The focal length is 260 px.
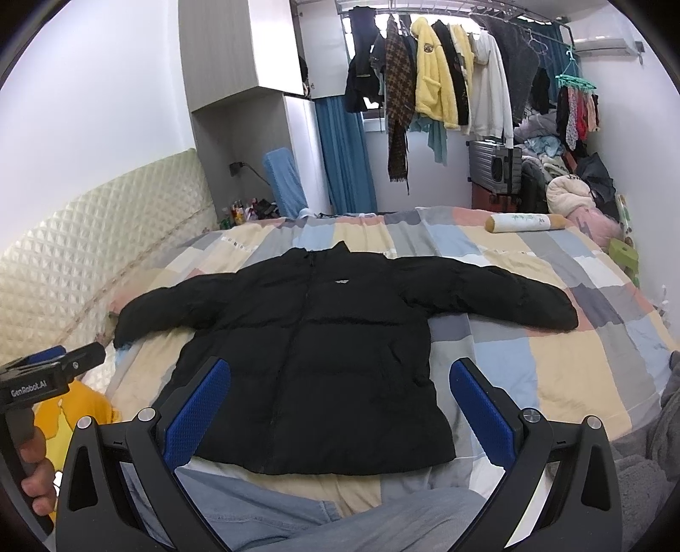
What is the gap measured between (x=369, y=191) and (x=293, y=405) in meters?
2.229

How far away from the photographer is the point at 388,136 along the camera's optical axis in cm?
142.0

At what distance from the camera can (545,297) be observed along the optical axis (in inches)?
18.81

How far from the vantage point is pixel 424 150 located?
6.877 feet

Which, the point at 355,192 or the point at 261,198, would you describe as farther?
the point at 355,192

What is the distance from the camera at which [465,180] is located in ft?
7.122

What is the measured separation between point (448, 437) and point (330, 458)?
0.546 ft

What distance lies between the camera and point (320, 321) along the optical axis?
570mm

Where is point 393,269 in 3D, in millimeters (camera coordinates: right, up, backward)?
(146, 36, -675)

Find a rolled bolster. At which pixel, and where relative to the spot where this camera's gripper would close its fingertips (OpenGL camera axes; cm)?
(527,222), offset (76.2, 28.1, -69.6)

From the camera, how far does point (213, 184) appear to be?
4.439ft

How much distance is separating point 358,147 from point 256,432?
2.273m

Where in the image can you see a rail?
[412, 10]

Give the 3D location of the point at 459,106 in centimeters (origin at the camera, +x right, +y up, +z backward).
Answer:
(63.1, 91.5, -101.8)

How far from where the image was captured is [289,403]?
1.261 feet

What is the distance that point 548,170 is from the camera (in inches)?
54.25

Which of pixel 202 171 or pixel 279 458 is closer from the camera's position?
pixel 279 458

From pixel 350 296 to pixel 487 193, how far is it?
183.5cm

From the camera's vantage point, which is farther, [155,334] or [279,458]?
[155,334]
